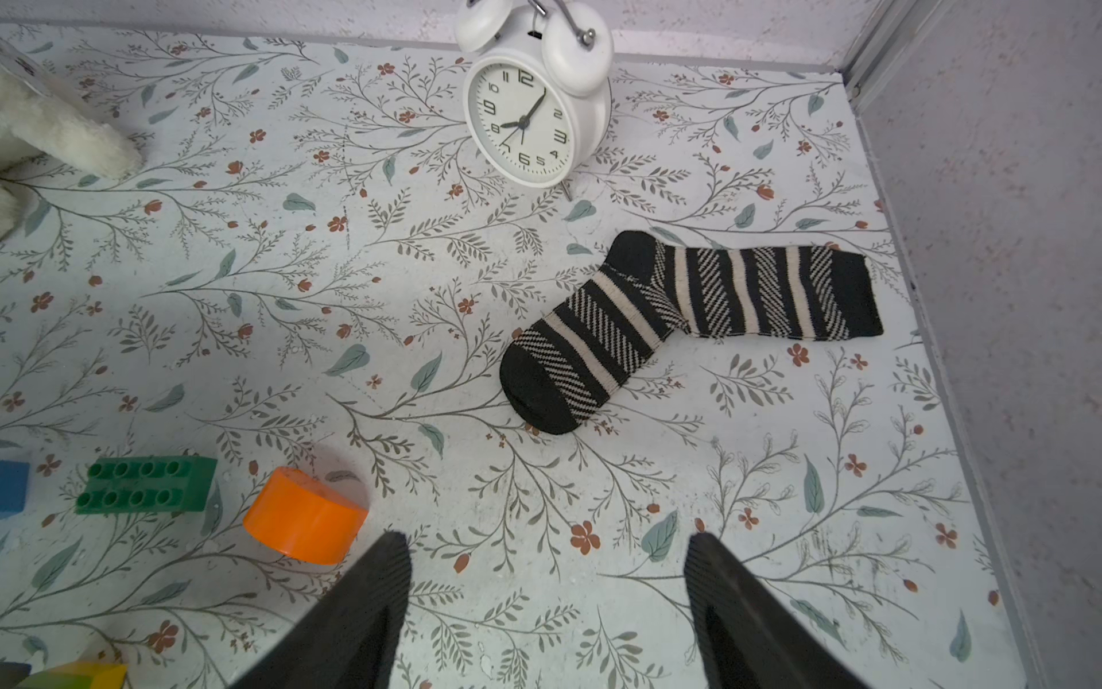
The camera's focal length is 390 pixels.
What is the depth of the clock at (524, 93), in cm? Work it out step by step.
Physical size ≈ 11.4 cm
Opposite edges: (462, 93), (610, 93)
Size in pixels = 610 − 462 = 148 px
Distance from the camera = focal length × physical size / size in pixels = 390 × 11.4 / 148 = 30.0 cm
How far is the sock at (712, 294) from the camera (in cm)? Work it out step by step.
Physical size ≈ 30.1 cm
Opposite edges: (502, 361), (849, 252)
Size in pixels = √((849 − 502)² + (361 − 252)²) = 364 px
Distance from the camera = focal length × physical size / size in pixels = 390 × 30.1 / 364 = 32.2 cm
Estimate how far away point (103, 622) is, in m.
0.234
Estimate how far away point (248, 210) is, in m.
0.350
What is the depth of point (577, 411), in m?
0.273
